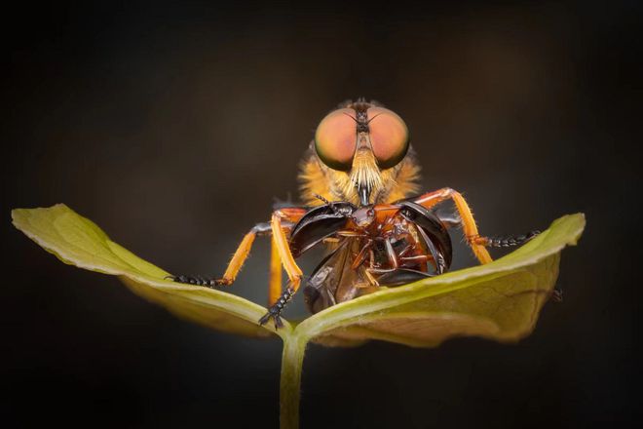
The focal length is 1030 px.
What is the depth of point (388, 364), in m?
0.056
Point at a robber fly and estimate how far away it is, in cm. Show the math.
Position in the image: (359, 215)
Edges: (175, 280), (453, 189)
Apparent size = sqrt((453 - 175)**2 + (280 - 189)**2) = 293 px
Physical size ~ 1.5 cm
Depth = focal length * physical size / apparent size = 1030 * 1.5 / 293 = 5.3 cm
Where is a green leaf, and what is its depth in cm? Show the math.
Position in the image: (351, 321)
Edges: (16, 223), (542, 305)
Apparent size = sqrt((542 - 16)**2 + (305 - 223)**2) = 532 px
Physical size ~ 2.3 cm
Depth = focal length * physical size / apparent size = 1030 * 2.3 / 532 = 4.5 cm
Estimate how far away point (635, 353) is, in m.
0.075
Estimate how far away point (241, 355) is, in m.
0.062
